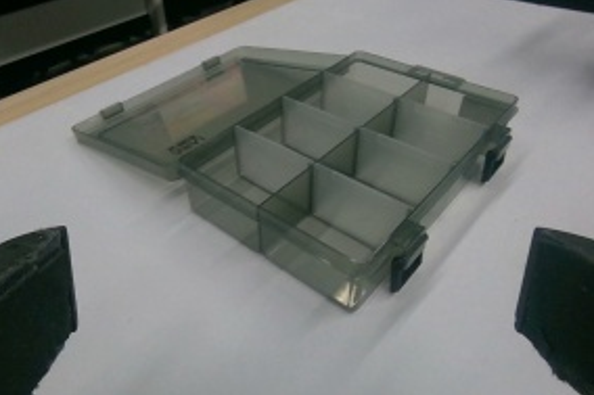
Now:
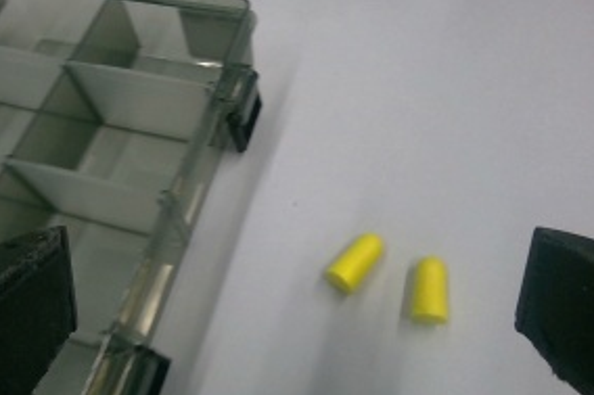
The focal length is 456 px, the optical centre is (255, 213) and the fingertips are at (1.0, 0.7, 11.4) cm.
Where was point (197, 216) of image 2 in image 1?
[436, 217]
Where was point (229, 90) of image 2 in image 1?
[495, 136]
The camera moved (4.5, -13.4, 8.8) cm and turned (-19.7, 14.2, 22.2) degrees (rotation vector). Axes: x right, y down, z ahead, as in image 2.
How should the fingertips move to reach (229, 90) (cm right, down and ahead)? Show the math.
Same point in image 1: (495, 136)
Lens distortion: small
Corrected for the turn = (495, 136) rotated by (19.7, -14.2, -22.2) degrees = (312, -98)
Parallax in y = -98 - 90 = -188 px
Pixels from centre = -98 - 213 = -311 px
Depth = (focal length * move down - pixels from centre * move ahead) / parallax = (456 * (-13.4) - (-311) * 8.8) / (-188) = (-6110.4 - (-2736.8)) / (-188) = -3373.6 / (-188) = 17.9 cm
Right of the camera = (x - centre x) * depth / focal length = (229 - 255) * 17.9 / 456 = -1.0 cm
Down from the camera = (y - centre y) * depth / focal length = (90 - 213) * 17.9 / 456 = -4.8 cm
From the fingertips = (right, down, depth) - fingertips = (-1.0, -4.8, 17.9) - (1.0, 0.7, 11.4) = (-2.0, -5.5, 6.5) cm
If I closed now, would that point be between the fingertips? no
